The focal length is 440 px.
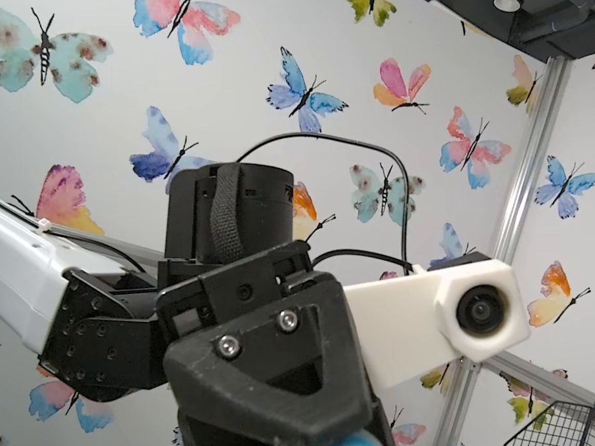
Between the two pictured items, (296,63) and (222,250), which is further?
(296,63)

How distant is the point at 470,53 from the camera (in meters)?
0.82

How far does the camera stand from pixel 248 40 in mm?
729

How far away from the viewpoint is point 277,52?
29.21 inches

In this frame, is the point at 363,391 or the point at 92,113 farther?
the point at 92,113

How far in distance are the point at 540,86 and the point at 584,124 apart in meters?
0.13

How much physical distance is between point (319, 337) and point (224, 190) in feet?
0.38

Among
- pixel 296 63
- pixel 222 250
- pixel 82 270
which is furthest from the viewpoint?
pixel 296 63

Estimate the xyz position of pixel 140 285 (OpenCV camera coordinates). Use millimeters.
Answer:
(-90, 35, 261)

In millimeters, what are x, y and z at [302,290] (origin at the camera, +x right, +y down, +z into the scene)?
(2, 22, 148)

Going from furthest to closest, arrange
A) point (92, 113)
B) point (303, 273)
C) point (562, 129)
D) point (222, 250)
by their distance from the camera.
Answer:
point (562, 129), point (92, 113), point (222, 250), point (303, 273)

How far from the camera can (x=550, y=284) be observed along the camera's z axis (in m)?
0.73

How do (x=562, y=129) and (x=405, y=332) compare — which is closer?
(x=405, y=332)

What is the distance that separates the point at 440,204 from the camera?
2.719ft

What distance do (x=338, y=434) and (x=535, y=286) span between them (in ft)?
2.64

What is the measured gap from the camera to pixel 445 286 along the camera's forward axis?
0.528ft

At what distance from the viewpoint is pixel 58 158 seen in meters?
0.66

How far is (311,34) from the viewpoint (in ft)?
2.48

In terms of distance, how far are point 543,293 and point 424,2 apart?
523 mm

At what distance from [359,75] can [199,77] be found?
26.9 centimetres

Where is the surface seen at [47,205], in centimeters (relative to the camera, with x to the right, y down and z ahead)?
(-34.9, -1.9, 65.7)

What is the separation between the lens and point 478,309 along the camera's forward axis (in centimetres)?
16.0

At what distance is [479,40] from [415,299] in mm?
800
